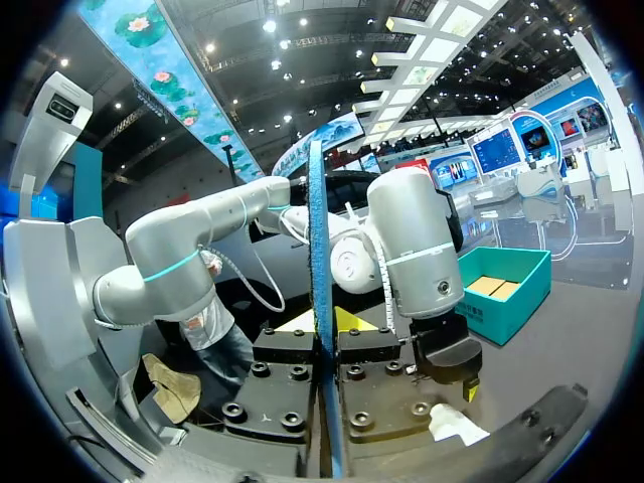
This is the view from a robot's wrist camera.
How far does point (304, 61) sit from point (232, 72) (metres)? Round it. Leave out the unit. 1.8
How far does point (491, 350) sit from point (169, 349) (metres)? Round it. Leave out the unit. 3.7
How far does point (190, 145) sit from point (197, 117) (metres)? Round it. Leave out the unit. 1.4
